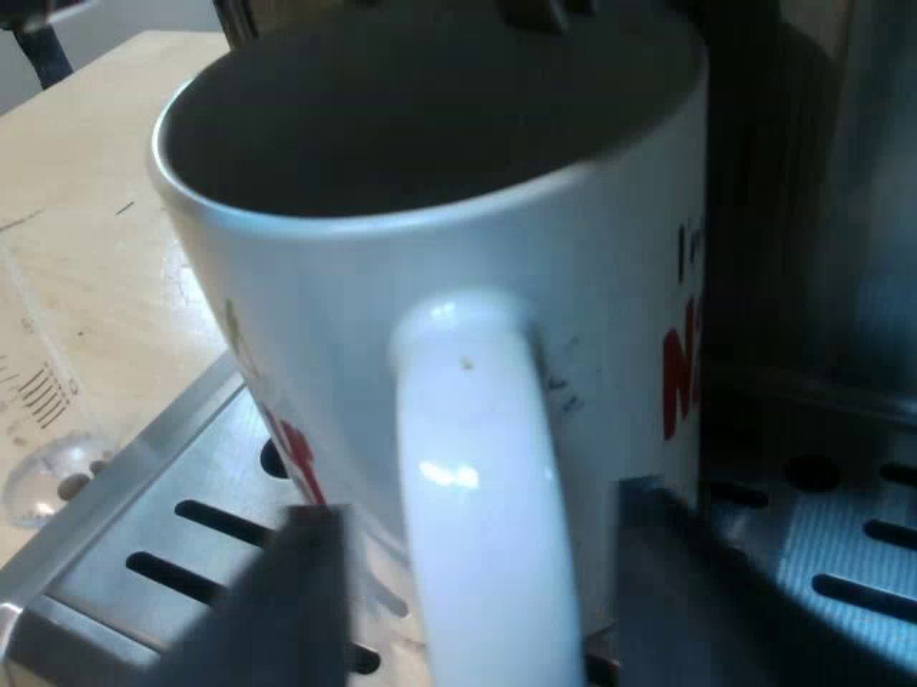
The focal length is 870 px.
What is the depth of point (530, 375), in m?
0.10
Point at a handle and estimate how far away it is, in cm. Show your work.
Position in the image: (480, 458)
Edge pixels: (402, 508), (560, 483)
Span in pixels = sqrt((560 - 402)**2 + (508 - 483)**2) = 160 px
Real span ~ 1.6 cm
Distance from the camera = focal length * real span / span in pixels = 870 * 1.6 / 160 = 8.7 cm
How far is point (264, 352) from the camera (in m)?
0.12
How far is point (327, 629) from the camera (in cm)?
10.6
